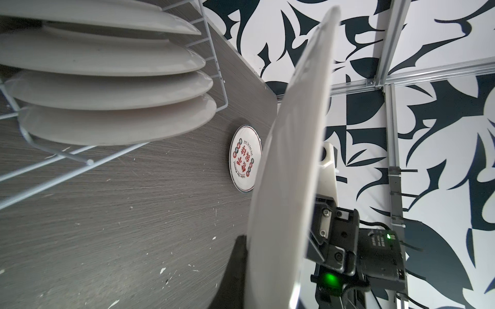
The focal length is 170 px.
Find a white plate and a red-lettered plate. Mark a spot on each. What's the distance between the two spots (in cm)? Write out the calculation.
White plate: at (98, 128), depth ≈ 12.3 cm
Red-lettered plate: at (245, 155), depth ≈ 53.1 cm
Offset in the image plane ≈ 9.3 cm
Depth offset = 53.1 - 12.3 = 40.8 cm
Straight-line distance = √(offset in the image plane² + depth offset²) = √(9.3² + 40.8²) = 41.8 cm
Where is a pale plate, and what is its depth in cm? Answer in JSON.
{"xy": [47, 48], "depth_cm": 10.7}
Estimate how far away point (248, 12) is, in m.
0.450
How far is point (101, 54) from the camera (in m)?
0.118
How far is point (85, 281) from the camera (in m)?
0.224
